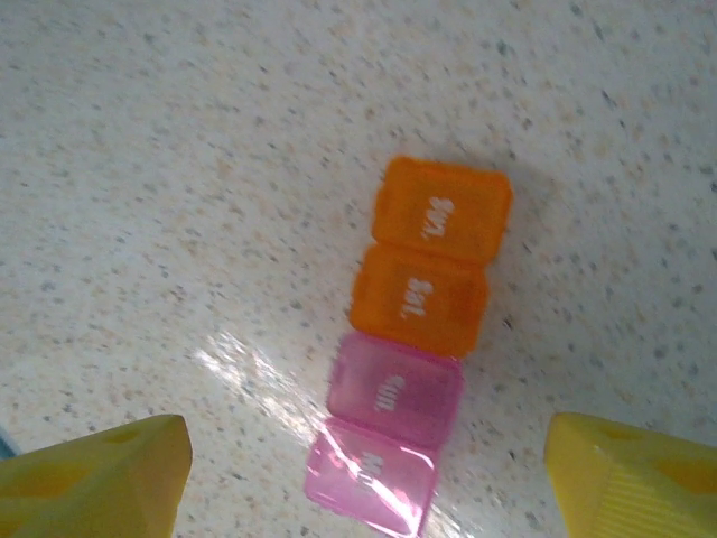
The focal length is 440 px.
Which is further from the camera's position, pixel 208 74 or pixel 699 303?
pixel 208 74

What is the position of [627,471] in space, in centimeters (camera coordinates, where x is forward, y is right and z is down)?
(6.7, 4.1, 3.0)

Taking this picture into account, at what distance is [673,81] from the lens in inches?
5.47

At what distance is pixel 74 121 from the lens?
0.207 meters

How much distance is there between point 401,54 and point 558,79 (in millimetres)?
57

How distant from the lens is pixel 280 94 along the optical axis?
0.583 feet

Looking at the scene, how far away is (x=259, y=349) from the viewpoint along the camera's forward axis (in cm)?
17.2

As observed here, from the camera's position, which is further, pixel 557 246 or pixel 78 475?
pixel 557 246

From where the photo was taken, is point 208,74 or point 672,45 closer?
point 672,45

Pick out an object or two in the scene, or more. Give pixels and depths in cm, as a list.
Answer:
- containers [409,351]: 13.5 cm

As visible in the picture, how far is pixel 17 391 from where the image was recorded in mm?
204

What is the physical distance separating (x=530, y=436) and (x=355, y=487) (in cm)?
5.9

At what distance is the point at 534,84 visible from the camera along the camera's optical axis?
0.151m

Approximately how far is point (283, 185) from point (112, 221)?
85mm

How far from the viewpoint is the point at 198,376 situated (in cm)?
17.9

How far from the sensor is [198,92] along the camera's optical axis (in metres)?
0.189

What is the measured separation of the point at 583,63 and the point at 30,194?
9.72 inches

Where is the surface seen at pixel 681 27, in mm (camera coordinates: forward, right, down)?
(140, 103, -79)
